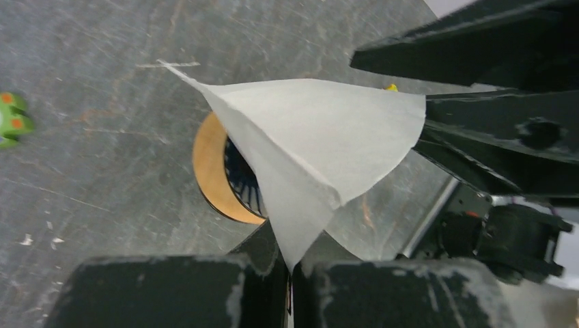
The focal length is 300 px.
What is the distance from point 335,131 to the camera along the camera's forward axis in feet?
0.307

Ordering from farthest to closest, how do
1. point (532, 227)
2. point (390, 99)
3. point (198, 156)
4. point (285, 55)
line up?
point (285, 55)
point (532, 227)
point (198, 156)
point (390, 99)

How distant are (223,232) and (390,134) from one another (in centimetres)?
29.1

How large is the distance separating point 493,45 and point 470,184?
0.059 meters

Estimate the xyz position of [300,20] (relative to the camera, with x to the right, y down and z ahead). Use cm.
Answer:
(0.8, -19.7, 40.2)

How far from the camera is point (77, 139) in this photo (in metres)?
0.308

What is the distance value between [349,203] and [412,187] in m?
0.107

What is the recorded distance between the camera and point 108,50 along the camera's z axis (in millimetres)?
324

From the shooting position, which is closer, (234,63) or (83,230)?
(83,230)

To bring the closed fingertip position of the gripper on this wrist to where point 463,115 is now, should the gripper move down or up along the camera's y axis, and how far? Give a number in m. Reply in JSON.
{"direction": "up", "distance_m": 0.034}

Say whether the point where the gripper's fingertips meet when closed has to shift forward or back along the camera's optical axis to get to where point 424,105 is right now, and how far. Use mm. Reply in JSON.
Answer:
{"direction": "back", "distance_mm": 45}

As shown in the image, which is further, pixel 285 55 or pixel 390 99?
pixel 285 55

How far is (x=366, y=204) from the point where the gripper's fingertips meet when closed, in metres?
0.284

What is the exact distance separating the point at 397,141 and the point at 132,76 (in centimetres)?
33.2

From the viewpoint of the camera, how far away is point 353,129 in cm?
9.5

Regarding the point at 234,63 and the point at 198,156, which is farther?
the point at 234,63

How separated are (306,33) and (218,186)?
0.260 metres

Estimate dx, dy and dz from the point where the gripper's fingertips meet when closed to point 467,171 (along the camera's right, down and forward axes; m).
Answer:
(0.080, -0.015, -0.017)

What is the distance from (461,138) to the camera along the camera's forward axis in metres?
0.114

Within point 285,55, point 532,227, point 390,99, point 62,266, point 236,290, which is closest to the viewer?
point 236,290

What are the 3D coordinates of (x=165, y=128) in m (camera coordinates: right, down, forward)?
(-0.147, -0.041, 0.337)

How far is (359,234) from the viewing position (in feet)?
1.326

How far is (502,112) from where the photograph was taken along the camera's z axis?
8.5 centimetres

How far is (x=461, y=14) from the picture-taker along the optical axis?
0.341 ft

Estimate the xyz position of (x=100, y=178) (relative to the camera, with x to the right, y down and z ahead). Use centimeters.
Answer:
(-20.7, 1.5, 31.2)

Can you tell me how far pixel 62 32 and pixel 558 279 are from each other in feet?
1.884

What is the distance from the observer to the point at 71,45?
313mm
